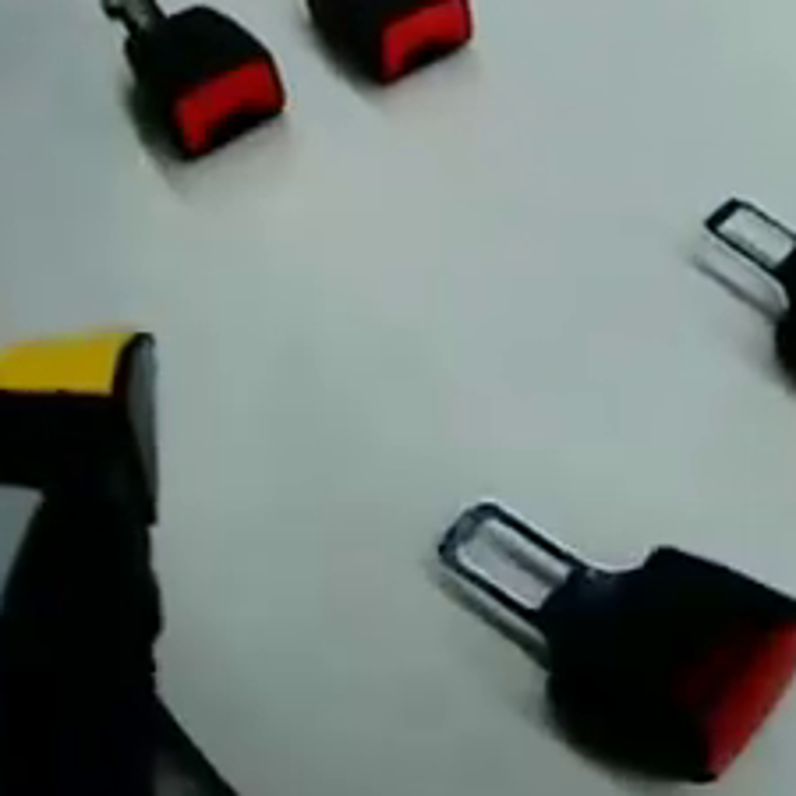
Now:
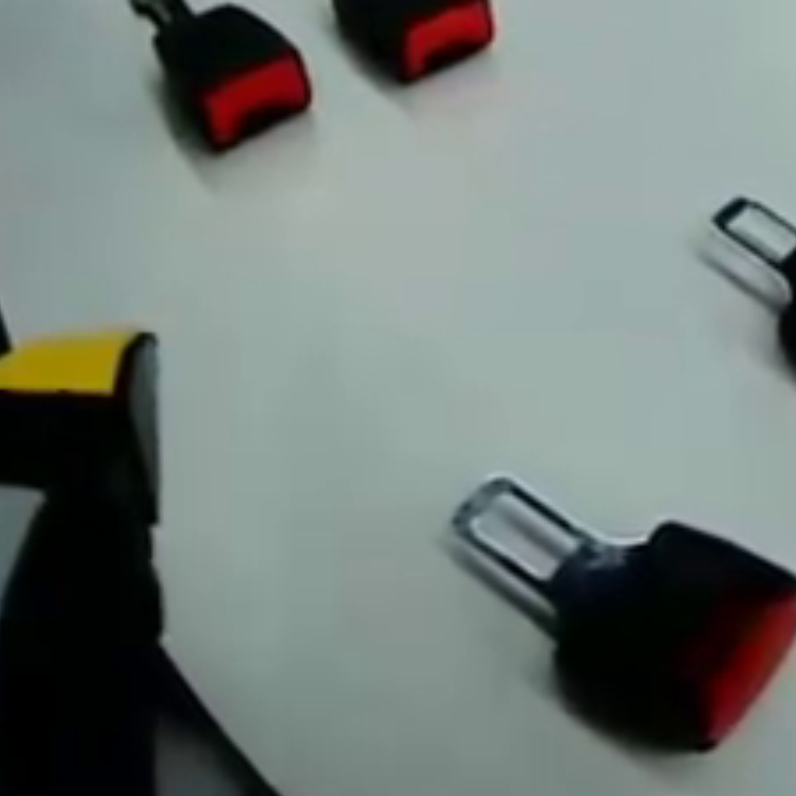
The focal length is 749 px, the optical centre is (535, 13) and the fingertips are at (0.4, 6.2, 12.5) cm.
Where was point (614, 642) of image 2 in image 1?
[609, 672]
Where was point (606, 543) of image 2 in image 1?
[598, 569]
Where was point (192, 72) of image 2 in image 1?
[163, 77]
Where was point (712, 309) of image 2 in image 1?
[706, 317]
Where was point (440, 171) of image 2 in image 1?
[420, 174]
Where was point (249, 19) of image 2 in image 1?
[220, 21]
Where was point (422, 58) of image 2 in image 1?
[400, 57]
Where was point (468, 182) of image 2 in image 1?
[448, 186]
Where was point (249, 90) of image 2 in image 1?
[221, 95]
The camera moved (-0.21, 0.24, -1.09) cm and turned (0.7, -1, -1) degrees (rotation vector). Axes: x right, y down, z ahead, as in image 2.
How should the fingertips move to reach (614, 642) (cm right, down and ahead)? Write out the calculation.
Match in image 1: (609, 672)
Lens distortion: too large to triangulate
Estimated depth ≈ 11.8 cm
Right of the camera ≈ 1.7 cm
Down from the camera ≈ 13.6 cm
From the fingertips = (right, down, depth) − fingertips = (1.7, 13.6, 11.8) − (0.4, 6.2, 12.5) = (1.3, 7.4, -0.7) cm
Is that point where the fingertips would close? no
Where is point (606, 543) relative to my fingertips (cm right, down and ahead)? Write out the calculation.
Match in image 1: (598, 569)
Lens distortion: too large to triangulate
Estimated depth ≈ 15.4 cm
Right of the camera ≈ 1.8 cm
Down from the camera ≈ 13.4 cm
From the fingertips = (right, down, depth) − fingertips = (1.8, 13.4, 15.4) − (0.4, 6.2, 12.5) = (1.4, 7.2, 2.9) cm
Is that point where the fingertips would close? no
